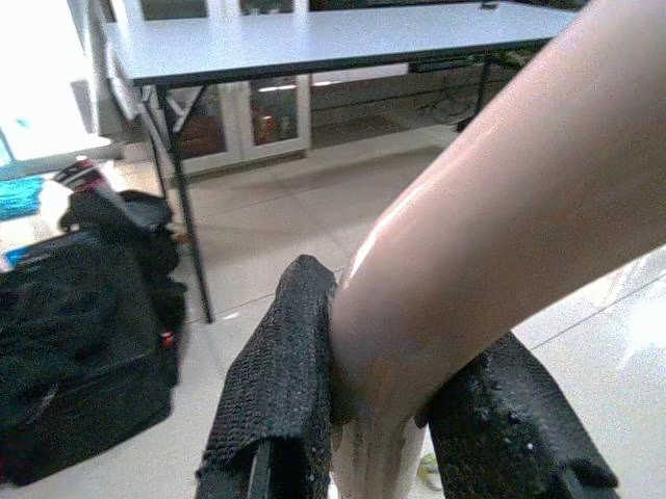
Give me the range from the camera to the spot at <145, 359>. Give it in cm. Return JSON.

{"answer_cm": 87.6}

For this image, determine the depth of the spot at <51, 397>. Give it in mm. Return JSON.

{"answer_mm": 786}

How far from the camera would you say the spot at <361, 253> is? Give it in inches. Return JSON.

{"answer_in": 2.6}

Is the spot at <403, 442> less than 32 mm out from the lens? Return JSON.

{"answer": false}

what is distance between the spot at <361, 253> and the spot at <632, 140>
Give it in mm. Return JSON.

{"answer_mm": 42}

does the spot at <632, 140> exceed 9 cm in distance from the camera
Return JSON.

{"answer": false}

